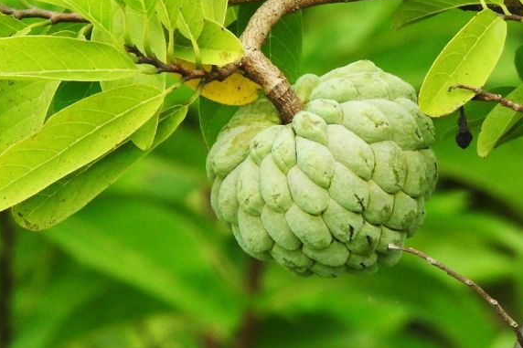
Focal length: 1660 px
How wide is the custard apple fruit, for grasping purposes?

around 80 mm

please estimate depth for the custard apple fruit

around 562 mm

